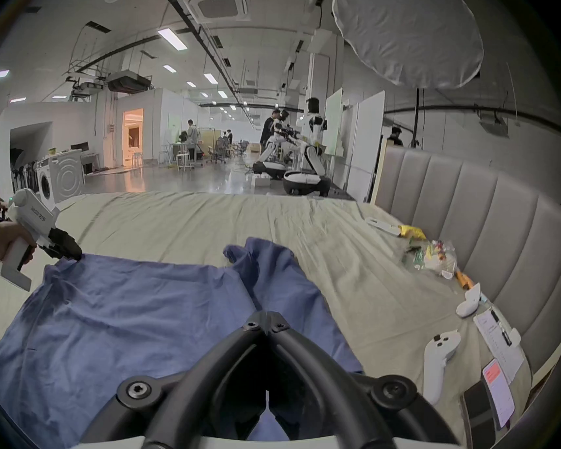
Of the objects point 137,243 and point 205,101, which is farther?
point 205,101

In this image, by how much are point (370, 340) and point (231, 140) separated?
7056 mm

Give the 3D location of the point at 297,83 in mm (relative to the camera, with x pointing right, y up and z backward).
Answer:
(713, 5337, -5771)

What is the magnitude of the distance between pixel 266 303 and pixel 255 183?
3.098 m

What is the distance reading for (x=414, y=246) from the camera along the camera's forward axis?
0.518 meters

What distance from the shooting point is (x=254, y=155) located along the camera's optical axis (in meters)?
6.508

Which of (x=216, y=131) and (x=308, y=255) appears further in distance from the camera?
(x=216, y=131)

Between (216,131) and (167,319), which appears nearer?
(167,319)

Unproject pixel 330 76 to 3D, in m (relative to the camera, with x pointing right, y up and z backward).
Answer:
(1.694, 4.781, -4.656)

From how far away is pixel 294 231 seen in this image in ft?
1.790

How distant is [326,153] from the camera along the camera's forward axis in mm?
3527

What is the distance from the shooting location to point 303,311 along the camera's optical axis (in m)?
0.269

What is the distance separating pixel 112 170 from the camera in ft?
14.320

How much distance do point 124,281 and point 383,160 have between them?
114.7cm

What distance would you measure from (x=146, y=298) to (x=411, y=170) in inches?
38.46

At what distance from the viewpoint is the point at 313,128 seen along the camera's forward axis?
239.7 cm

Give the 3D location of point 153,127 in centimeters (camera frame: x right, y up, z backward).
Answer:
(-447.0, 358.6, -505.3)

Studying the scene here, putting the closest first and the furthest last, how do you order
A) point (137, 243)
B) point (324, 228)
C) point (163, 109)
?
point (137, 243)
point (324, 228)
point (163, 109)

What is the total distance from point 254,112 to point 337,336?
7.520 meters

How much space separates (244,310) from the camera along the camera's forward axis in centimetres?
24.8

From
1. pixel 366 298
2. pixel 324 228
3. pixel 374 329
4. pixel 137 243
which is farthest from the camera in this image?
pixel 324 228

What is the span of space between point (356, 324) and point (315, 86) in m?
6.457

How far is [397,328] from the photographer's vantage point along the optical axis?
0.245m
